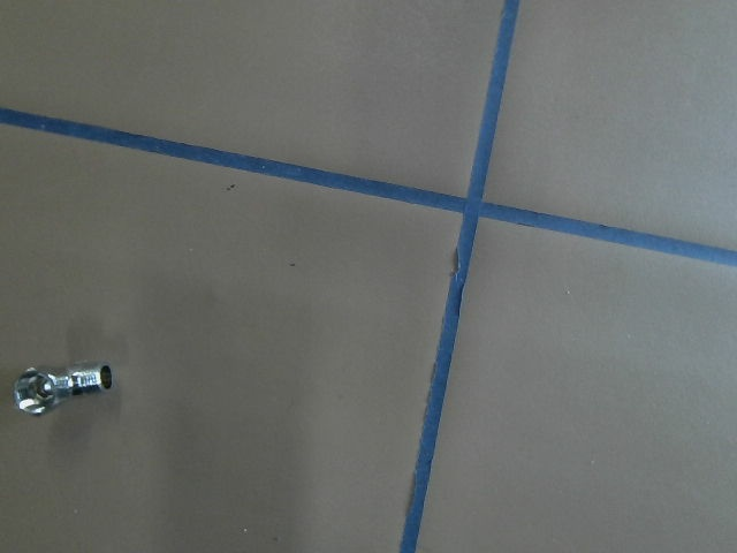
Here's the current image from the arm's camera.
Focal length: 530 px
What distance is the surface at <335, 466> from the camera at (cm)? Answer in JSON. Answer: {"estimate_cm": 34.8}
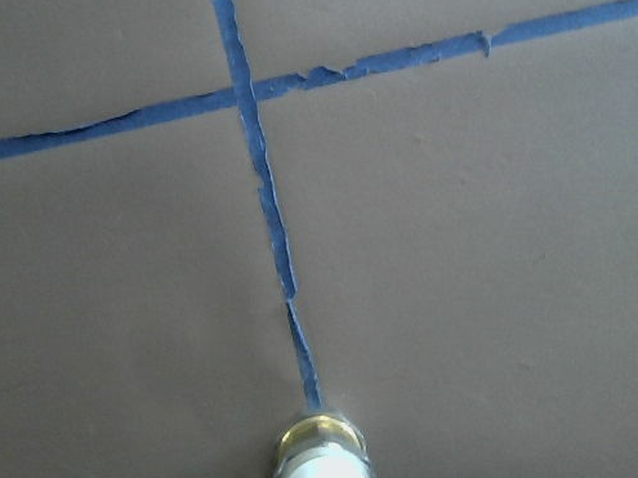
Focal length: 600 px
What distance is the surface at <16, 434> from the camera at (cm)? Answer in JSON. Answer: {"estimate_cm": 28.9}
